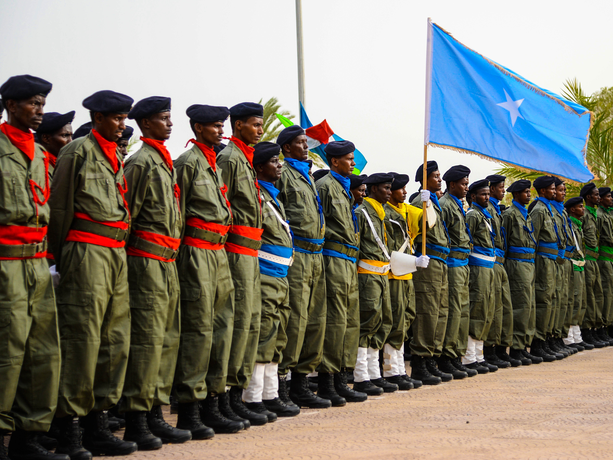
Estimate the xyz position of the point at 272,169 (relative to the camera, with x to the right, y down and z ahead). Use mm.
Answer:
(-283, -501, 6596)

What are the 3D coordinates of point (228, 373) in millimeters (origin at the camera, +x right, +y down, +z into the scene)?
(-571, 1055, 5828)

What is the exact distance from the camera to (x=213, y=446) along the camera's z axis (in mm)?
5180

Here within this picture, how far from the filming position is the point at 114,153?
5.06m

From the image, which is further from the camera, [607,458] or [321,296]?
[321,296]

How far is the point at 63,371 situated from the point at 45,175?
46.5 inches

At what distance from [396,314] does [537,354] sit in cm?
405

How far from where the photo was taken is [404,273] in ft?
27.2

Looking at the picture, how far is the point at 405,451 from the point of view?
4.89 meters

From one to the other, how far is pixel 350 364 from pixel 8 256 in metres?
3.79

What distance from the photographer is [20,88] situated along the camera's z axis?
15.0 feet

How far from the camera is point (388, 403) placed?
726 cm

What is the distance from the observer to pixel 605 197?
1414 centimetres

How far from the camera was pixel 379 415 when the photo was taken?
6.53 metres

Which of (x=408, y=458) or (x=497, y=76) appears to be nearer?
(x=408, y=458)

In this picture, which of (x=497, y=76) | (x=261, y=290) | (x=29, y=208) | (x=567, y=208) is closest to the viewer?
(x=29, y=208)

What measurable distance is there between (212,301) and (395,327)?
3.17 m

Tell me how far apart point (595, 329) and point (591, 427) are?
8.61m

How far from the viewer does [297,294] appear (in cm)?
669

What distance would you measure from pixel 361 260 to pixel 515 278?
12.2ft

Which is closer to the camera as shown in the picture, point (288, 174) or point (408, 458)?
point (408, 458)

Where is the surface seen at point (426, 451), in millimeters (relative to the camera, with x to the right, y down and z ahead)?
(749, 1377, 4893)

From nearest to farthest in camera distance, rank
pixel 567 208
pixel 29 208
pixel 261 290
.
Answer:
pixel 29 208 < pixel 261 290 < pixel 567 208
